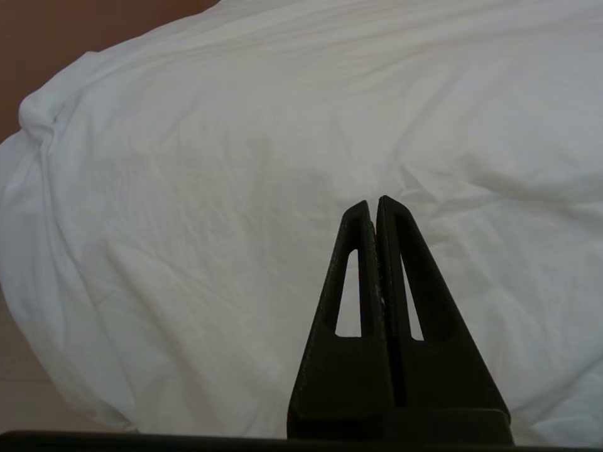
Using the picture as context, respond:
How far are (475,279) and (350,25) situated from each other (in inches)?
14.72

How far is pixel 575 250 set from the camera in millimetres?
300

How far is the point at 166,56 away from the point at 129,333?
1.023 ft

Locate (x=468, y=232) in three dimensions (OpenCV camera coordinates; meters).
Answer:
(0.132, 0.005, 0.311)

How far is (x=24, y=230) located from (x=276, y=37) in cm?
35.8

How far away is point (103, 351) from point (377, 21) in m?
0.504

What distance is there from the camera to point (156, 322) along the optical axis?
0.387m

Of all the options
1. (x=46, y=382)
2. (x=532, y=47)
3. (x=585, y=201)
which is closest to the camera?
(x=585, y=201)

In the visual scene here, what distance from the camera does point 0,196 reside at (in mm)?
471

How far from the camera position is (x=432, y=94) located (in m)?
0.355

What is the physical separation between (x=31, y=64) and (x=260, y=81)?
1261mm

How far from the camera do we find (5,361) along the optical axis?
0.972m

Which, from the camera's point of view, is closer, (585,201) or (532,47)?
(585,201)

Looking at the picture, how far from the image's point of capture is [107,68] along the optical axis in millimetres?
495

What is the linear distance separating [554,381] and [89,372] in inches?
17.59

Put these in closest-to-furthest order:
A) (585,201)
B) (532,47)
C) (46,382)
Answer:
(585,201), (532,47), (46,382)

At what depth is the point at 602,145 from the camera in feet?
0.961

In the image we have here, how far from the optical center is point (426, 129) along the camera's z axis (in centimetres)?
33.0

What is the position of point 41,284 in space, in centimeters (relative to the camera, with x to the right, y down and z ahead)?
(-27.2, 6.2, 45.2)

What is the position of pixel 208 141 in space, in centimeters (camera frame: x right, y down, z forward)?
(-8.1, -7.5, 37.2)

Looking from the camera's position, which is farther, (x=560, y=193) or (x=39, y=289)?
(x=39, y=289)

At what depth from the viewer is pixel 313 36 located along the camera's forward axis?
50.2 centimetres
